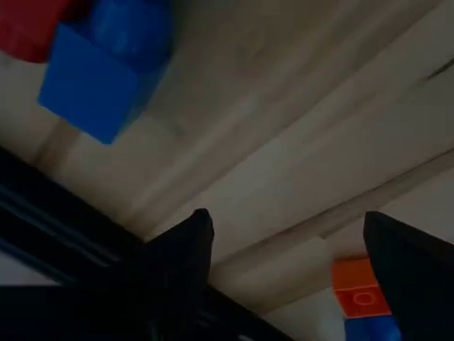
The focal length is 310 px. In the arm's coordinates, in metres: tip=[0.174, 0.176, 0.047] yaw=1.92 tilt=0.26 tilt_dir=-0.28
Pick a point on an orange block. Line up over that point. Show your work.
Orange block: at (362, 291)
Spot straight below the gripper: (302, 155)
Error right in the image ≈ 0.040 m
Error up in the image ≈ -0.080 m
Image right, in the arm's axes = (cos(yaw), sin(yaw)) = (cos(1.92), sin(1.92)) = (-0.342, 0.940)
Image up, in the arm's axes = (-sin(yaw), cos(yaw)) = (-0.940, -0.342)
Move = error right · image right + error up · image up = 0.040 · (-0.342, 0.940) + (-0.080) · (-0.940, -0.342) = (0.062, 0.065) m
New position = tip + move = (0.174, 0.176) + (0.062, 0.065) = (0.236, 0.241) m
Length of the move = √(0.062² + 0.065²) = 0.090 m
Already lined up (within 0.02 m)? 0.090 ≥ 0.02, so no
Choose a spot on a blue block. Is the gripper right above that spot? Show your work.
Blue block: at (98, 71)
Spot straight below the gripper: (302, 155)
Error right in the image ≈ -0.073 m
Error up in the image ≈ 0.048 m
Image right, in the arm's axes = (cos(yaw), sin(yaw)) = (cos(1.92), sin(1.92)) = (-0.342, 0.940)
Image up, in the arm's axes = (-sin(yaw), cos(yaw)) = (-0.940, -0.342)
Move = error right · image right + error up · image up = -0.073 · (-0.342, 0.940) + 0.048 · (-0.940, -0.342) = (-0.020, -0.085) m
New position = tip + move = (0.174, 0.176) + (-0.020, -0.085) = (0.154, 0.091) m
Length of the move = √((-0.020)² + (-0.085)²) = 0.087 m
Lined up (within 0.02 m)? 0.087 ≥ 0.02, so no
